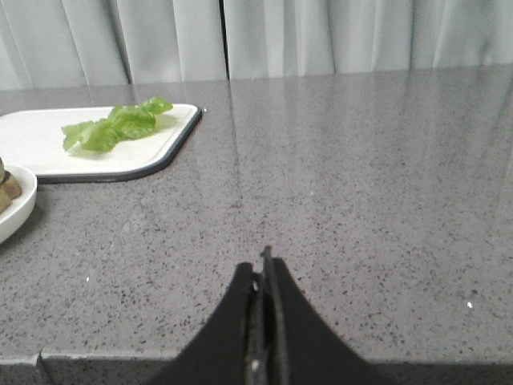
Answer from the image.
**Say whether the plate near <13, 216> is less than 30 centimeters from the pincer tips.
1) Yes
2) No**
1)

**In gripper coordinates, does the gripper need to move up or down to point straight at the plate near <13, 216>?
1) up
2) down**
2)

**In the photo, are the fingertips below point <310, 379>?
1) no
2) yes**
1)

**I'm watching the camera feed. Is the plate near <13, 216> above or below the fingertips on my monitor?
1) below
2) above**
2)

